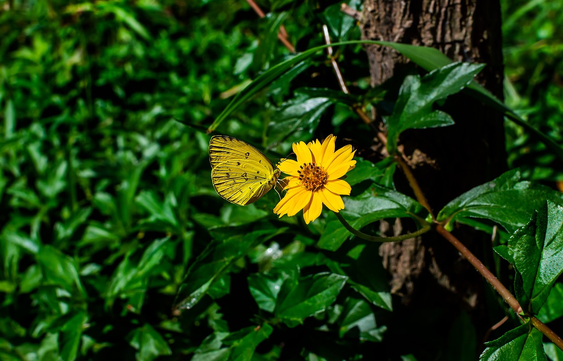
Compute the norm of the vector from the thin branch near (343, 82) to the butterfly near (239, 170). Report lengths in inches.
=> I'd say 2.9 inches.
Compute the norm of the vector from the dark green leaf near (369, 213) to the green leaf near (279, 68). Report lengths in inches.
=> I'd say 2.6 inches.
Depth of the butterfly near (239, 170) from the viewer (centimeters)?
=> Roughly 22.0 centimeters.
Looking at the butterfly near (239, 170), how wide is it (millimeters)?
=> 27 millimeters
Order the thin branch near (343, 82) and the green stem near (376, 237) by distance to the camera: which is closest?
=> Going with the green stem.
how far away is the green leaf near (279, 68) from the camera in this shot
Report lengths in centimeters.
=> Maybe 23.7 centimeters.
